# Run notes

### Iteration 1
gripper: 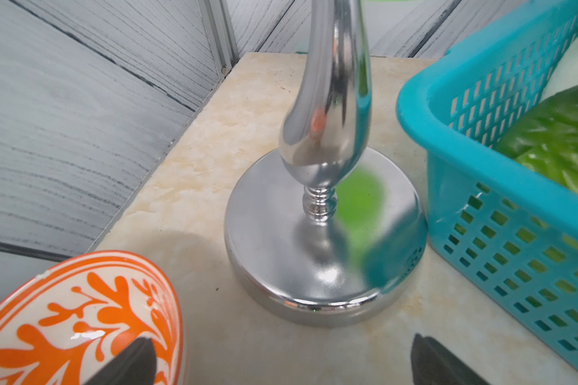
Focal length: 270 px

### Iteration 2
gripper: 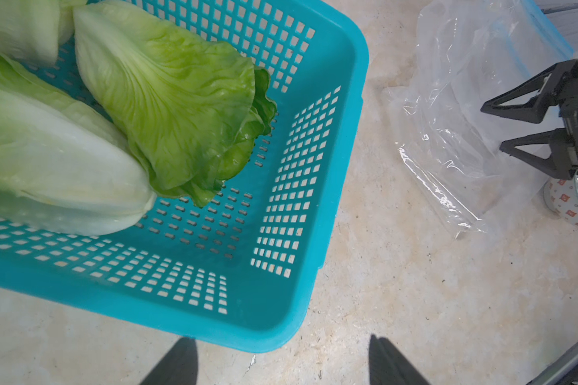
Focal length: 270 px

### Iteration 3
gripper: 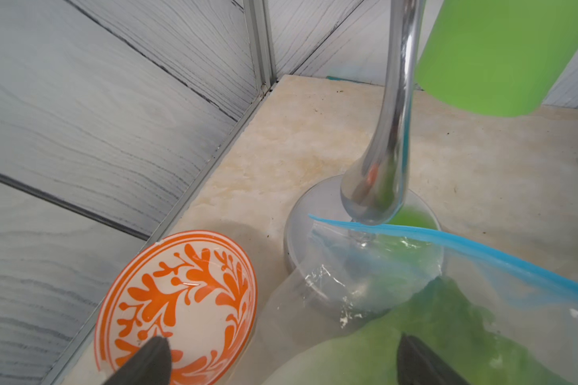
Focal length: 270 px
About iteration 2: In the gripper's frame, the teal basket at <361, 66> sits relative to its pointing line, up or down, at 3.0 inches up.
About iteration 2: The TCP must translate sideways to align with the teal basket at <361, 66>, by 2.9 inches to the right.
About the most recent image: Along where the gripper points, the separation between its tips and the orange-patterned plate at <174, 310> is 3.7 inches.
